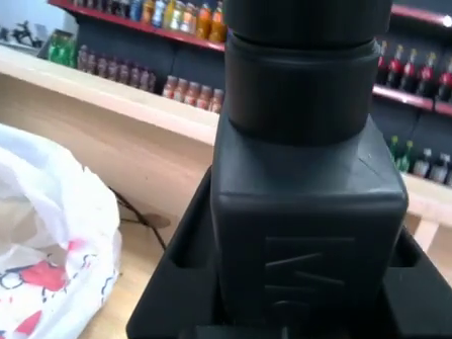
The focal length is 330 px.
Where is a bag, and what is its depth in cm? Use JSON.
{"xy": [30, 239], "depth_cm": 35.5}
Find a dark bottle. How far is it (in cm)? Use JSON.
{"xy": [446, 81], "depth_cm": 163.9}
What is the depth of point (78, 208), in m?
0.336
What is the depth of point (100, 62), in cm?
179.5
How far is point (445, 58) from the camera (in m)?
1.674
